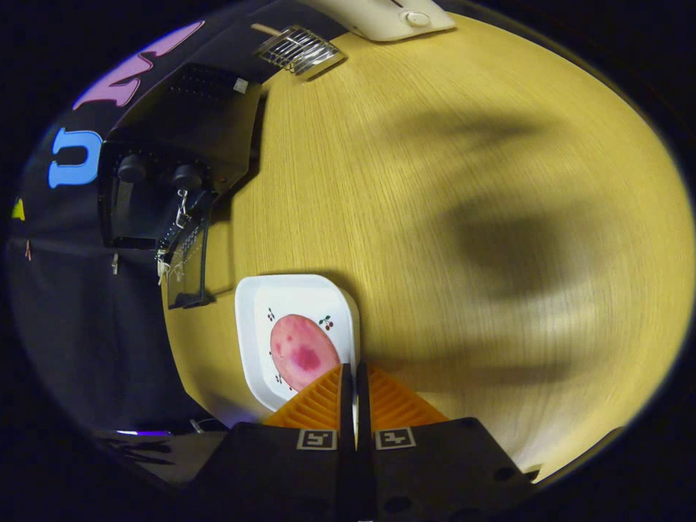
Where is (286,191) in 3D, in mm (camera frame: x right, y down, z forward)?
(-59, -74, 205)

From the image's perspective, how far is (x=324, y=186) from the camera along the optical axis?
0.18 metres

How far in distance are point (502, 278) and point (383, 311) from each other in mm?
79

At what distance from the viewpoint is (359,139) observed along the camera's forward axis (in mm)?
162

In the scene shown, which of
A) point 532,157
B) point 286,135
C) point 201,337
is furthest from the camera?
point 201,337

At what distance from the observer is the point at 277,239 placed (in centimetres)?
20.9

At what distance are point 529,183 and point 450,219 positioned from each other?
0.06m

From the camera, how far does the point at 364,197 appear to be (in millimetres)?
158

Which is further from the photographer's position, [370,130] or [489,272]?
[370,130]

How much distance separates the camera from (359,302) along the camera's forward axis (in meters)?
0.16

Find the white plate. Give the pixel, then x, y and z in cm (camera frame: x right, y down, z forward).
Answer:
(256, 319), at (-9.3, 6.7, 21.6)

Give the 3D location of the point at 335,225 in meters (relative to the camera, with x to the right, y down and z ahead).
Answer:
(-0.010, -0.031, 0.172)

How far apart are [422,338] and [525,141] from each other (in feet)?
0.54

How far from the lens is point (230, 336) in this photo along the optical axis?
10.45 inches

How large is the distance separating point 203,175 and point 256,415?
0.37 m

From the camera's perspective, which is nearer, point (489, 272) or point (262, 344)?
point (489, 272)

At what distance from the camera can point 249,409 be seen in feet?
0.84

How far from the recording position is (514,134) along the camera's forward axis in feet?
0.32
